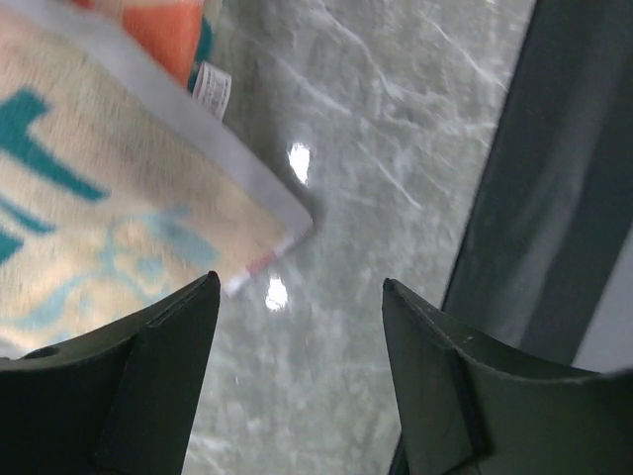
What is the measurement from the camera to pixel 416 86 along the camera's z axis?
0.184 m

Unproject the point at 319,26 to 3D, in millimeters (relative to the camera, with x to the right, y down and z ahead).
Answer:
(2, -91, 165)

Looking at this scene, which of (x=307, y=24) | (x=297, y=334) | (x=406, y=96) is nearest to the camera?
(x=307, y=24)

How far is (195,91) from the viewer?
16.1cm

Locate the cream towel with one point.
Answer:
(89,197)

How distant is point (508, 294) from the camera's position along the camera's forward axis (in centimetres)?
24.0

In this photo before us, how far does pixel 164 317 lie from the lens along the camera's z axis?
0.099 m

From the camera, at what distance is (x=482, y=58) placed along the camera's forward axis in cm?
18.7

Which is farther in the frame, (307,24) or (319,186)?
(319,186)

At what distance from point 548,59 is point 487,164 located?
5.9 centimetres

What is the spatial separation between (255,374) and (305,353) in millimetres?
30

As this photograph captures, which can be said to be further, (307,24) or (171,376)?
(307,24)

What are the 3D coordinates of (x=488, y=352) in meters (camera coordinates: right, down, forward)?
(0.036, 0.023, 0.079)

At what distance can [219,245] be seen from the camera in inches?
7.16

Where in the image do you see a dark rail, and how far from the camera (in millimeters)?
[535, 197], 221 millimeters

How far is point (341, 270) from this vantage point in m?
0.209

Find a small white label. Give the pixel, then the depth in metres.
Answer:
(211,85), 0.162 metres

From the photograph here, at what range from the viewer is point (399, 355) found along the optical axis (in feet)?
0.399

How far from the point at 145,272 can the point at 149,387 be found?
0.095 meters

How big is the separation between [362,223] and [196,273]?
0.087 m
